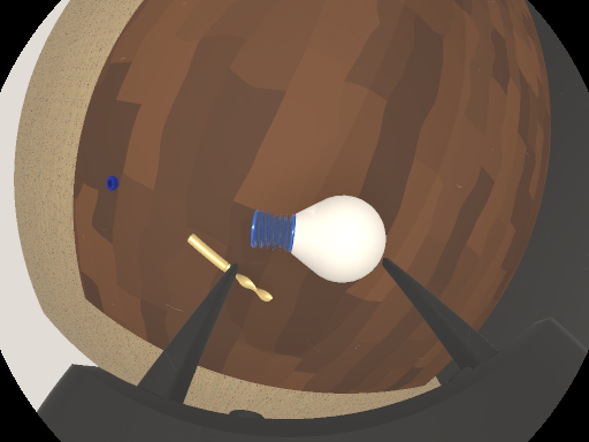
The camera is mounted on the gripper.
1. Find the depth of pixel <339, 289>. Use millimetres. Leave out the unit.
181
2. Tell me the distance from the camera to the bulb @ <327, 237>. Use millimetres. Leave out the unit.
109
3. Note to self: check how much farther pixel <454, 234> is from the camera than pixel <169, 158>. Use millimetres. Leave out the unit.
30
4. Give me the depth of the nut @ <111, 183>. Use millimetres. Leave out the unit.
140
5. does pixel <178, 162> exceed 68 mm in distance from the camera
yes
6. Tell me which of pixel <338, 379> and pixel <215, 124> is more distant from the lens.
pixel <338, 379>
